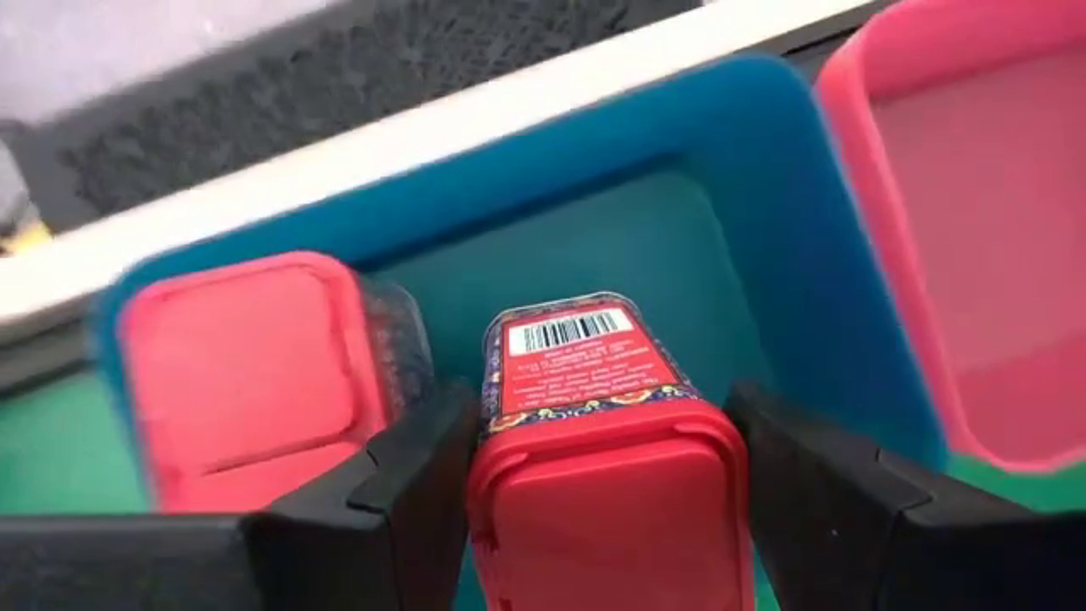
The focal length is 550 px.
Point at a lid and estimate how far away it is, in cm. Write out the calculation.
Location: (243, 333)
Edges: (132, 387), (365, 340)
Span in the image = sqrt((365 - 132)**2 + (387 - 340)**2) = 238 px
Actual span ~ 5.1 cm
Distance from the camera = focal length * actual span / span in the image = 550 * 5.1 / 238 = 11.8 cm
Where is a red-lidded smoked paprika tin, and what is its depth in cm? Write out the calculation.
Location: (608, 476)
Edges: (479, 452), (744, 452)
Span in the image = 744 - 479 = 265 px
Actual span ~ 4.3 cm
Distance from the camera = focal length * actual span / span in the image = 550 * 4.3 / 265 = 8.9 cm
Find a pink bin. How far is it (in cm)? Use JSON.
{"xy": [952, 87], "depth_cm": 21.5}
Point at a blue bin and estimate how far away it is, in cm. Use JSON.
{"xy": [666, 197], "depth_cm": 20.8}
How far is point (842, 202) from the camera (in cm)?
14.9
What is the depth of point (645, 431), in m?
0.089
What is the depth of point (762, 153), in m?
0.169
